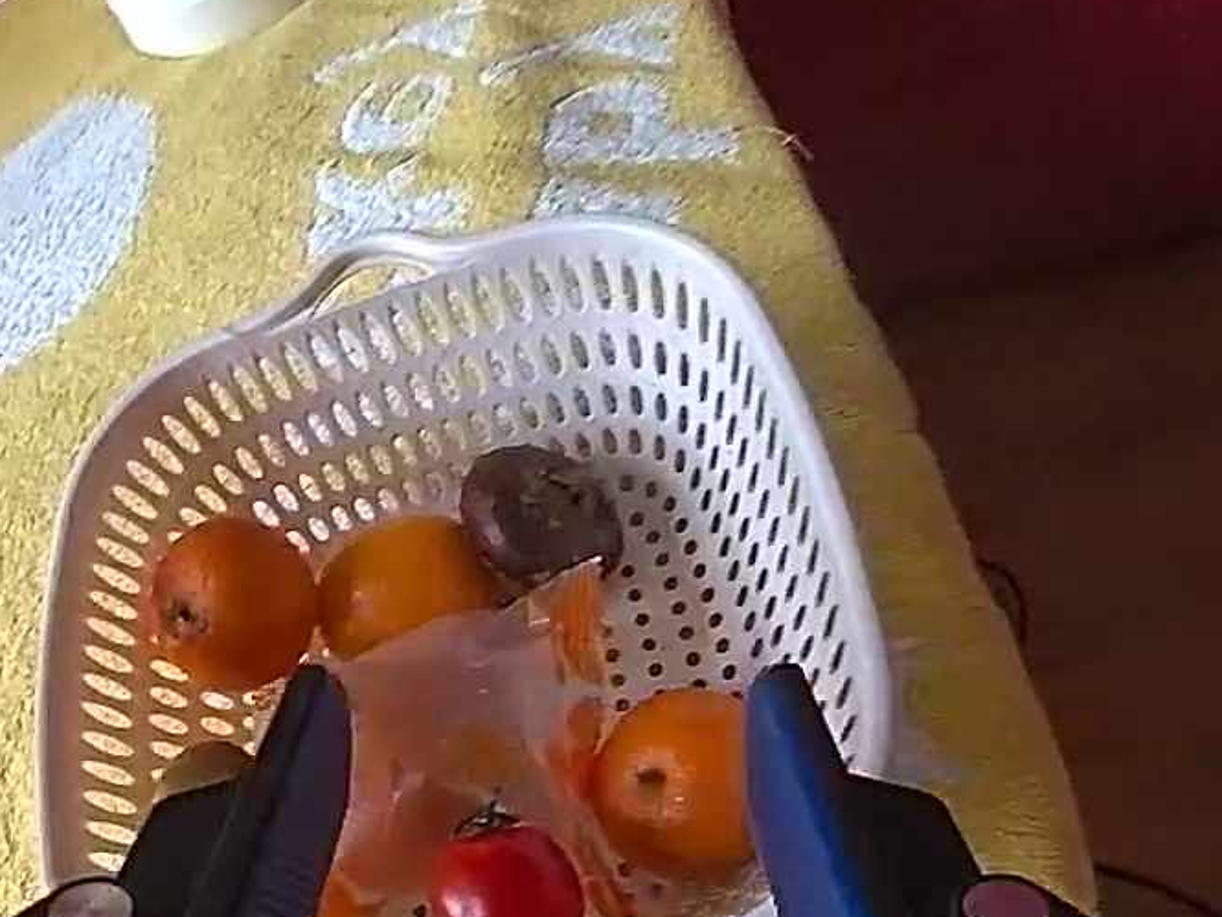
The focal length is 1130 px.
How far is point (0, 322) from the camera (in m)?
0.423
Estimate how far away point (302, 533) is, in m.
0.288
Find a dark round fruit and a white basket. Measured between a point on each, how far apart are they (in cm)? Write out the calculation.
Dark round fruit: pixel (533, 508), depth: about 25.5 cm
White basket: pixel (625, 350), depth: about 26.8 cm
Difference across the image: about 4.2 cm
Depth difference = 26.8 - 25.5 = 1.3 cm
Straight-line distance = sqrt(difference across the image^2 + depth difference^2) = sqrt(4.2^2 + 1.3^2) = 4.4 cm
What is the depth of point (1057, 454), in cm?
100.9
